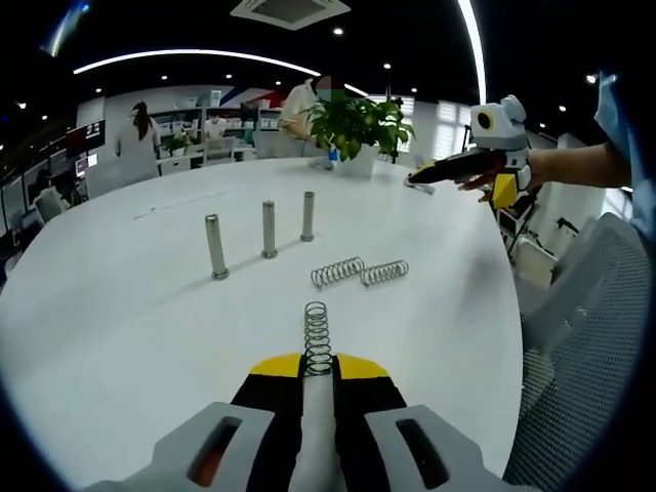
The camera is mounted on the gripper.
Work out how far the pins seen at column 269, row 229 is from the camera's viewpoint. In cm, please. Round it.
approximately 20 cm

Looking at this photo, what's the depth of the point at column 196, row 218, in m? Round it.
approximately 0.30 m

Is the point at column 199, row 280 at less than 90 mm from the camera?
nope

